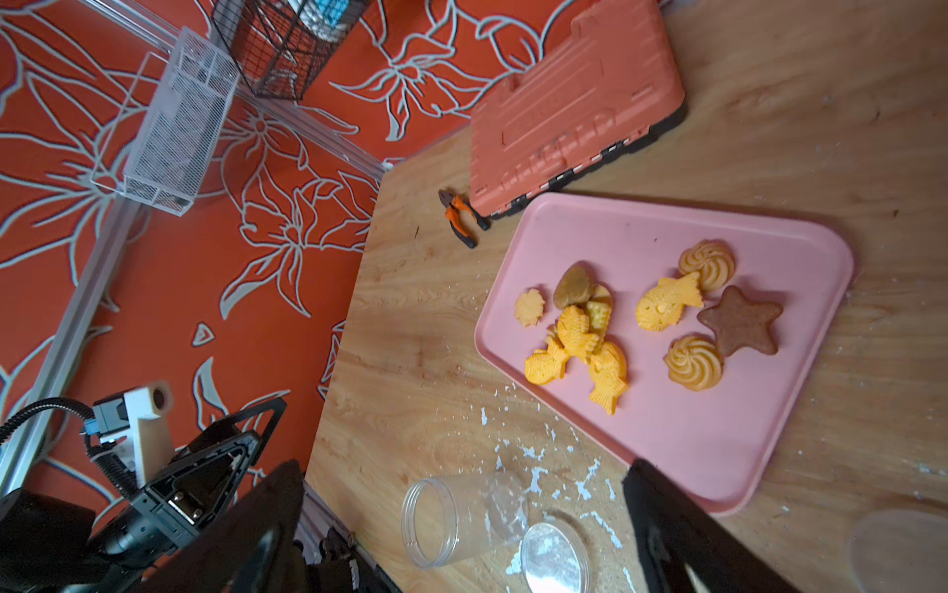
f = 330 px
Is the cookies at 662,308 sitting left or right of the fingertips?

right

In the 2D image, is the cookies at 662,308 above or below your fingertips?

above

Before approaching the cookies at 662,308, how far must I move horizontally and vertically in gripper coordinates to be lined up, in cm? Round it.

right 17, then down 6

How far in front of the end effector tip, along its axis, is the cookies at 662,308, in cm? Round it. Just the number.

20

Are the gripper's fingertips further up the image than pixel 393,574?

yes

